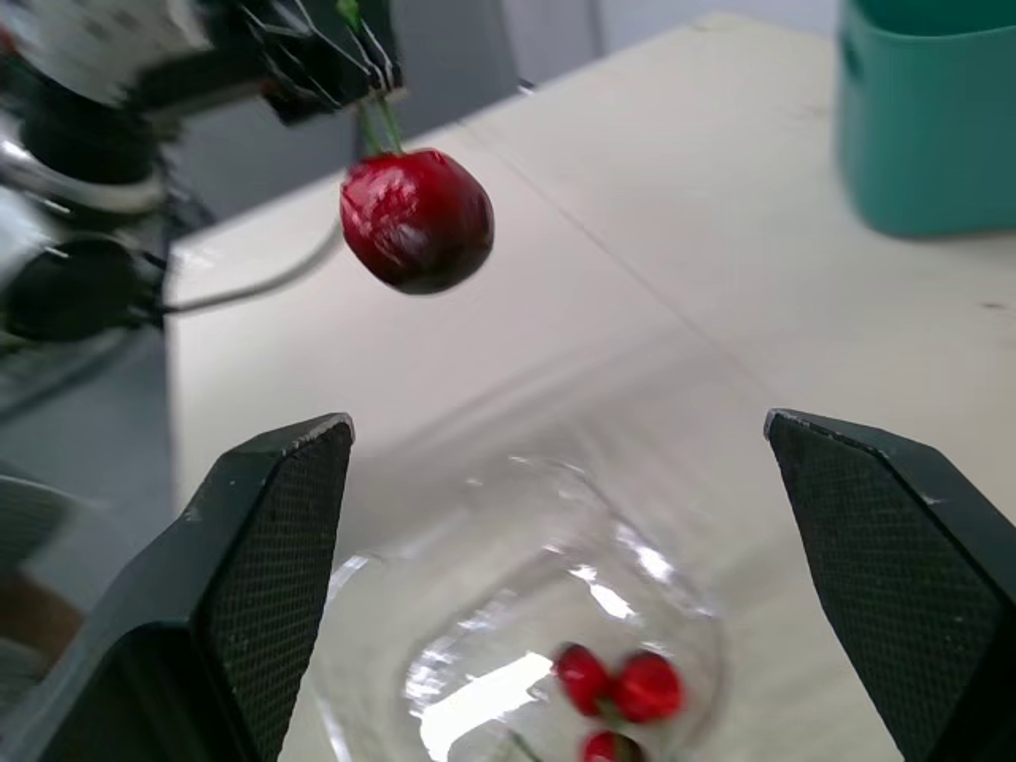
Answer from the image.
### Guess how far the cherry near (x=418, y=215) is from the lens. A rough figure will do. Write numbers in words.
One hundred fifty millimetres

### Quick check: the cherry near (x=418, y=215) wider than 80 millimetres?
No

